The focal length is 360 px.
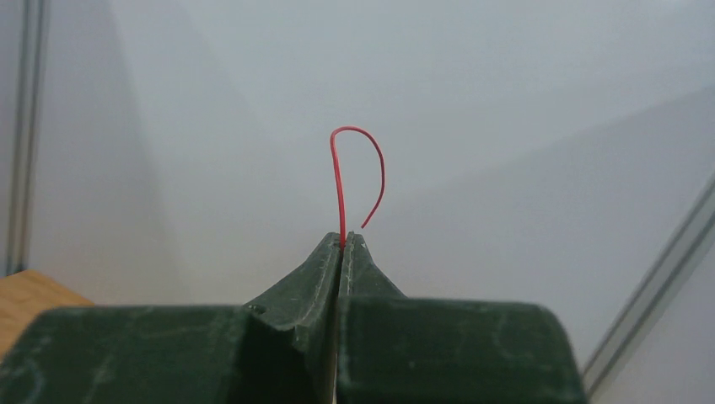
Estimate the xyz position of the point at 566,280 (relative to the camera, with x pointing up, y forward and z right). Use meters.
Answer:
(-0.132, 0.584, 0.345)

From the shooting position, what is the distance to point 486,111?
562 mm

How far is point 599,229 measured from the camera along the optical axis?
1.830ft

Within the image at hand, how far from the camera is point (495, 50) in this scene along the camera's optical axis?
54.1cm

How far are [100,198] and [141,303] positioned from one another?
254 millimetres

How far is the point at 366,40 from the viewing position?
58.4 cm

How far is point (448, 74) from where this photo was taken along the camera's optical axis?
565 millimetres

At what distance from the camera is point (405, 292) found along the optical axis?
2.158 ft

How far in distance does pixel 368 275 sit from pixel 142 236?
0.831 meters

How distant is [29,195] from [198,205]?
0.458m

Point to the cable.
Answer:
(338, 186)

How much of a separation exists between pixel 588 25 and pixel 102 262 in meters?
1.045

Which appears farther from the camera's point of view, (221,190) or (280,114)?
(221,190)

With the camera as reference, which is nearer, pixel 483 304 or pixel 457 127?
pixel 483 304

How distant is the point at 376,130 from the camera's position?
61.0 cm

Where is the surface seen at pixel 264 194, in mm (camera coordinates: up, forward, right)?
(10, 687, -170)

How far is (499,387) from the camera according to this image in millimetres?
28

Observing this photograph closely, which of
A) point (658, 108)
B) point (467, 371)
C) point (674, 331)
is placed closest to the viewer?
point (467, 371)
